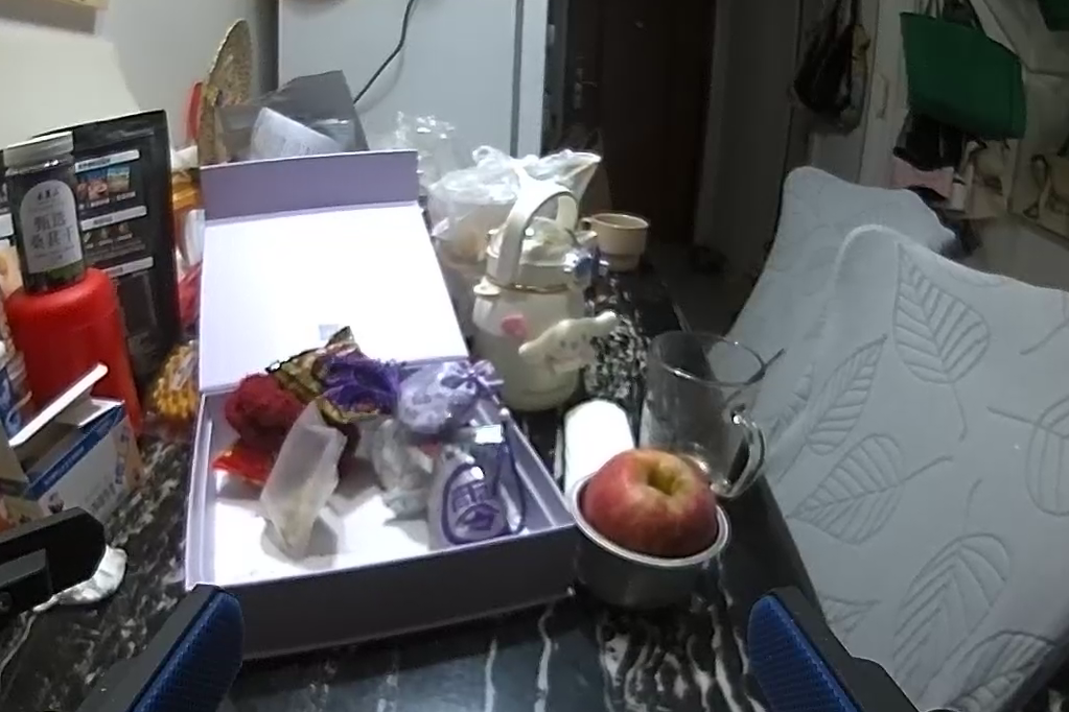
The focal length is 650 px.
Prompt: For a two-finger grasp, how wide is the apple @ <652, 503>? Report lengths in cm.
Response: ~8.0 cm

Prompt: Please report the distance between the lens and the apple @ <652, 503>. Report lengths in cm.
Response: ~34.0 cm

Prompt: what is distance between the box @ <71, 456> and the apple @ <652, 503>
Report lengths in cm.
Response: ~37.9 cm

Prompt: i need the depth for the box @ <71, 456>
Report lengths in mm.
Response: ~373 mm

